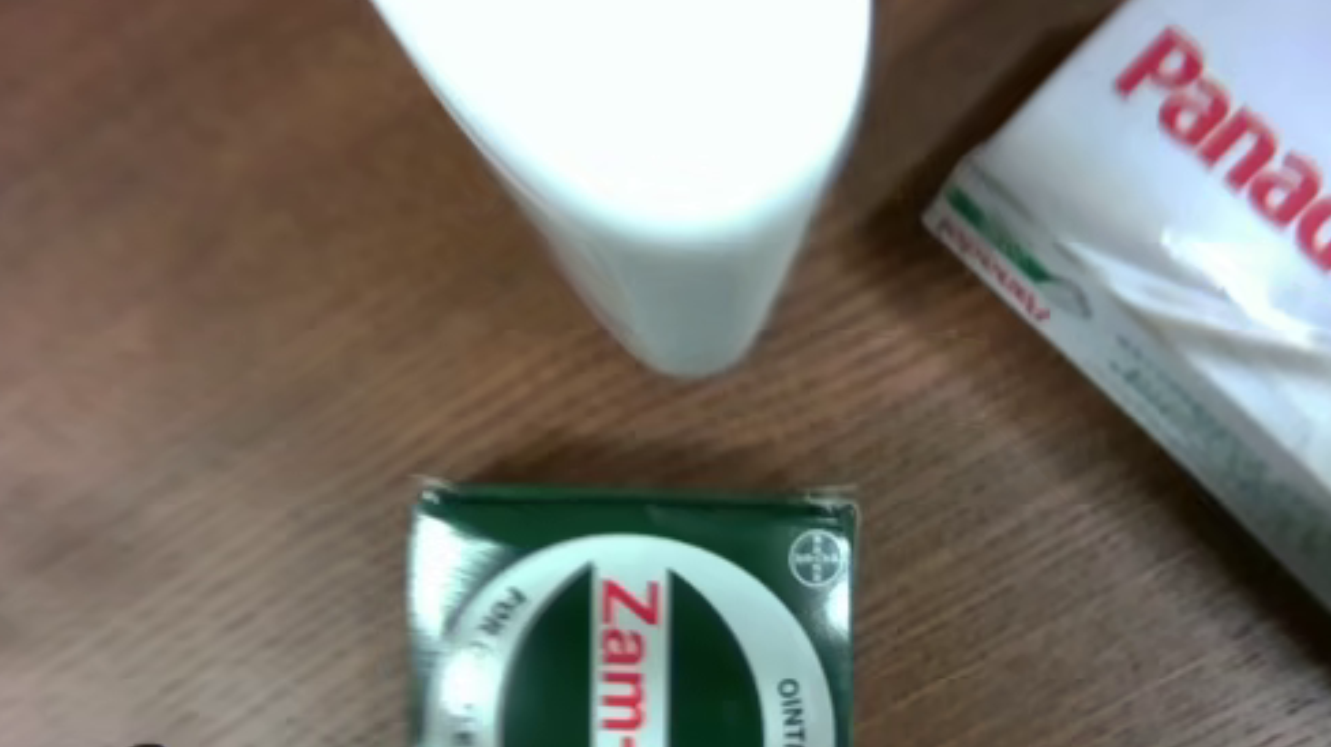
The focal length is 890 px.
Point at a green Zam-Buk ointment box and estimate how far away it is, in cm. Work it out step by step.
Pixel: (631, 650)
Edges: (411, 714), (850, 725)
Size in pixels = sqrt((850 - 411)**2 + (725 - 714)**2) = 439 px
Real size ~ 6.0 cm
Depth = focal length * real size / size in pixels = 890 * 6.0 / 439 = 12.2 cm
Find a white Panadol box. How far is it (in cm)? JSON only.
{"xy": [1225, 211], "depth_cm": 11.3}
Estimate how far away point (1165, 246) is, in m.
0.114
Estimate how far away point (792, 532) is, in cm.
11.8
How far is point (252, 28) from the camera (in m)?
0.154
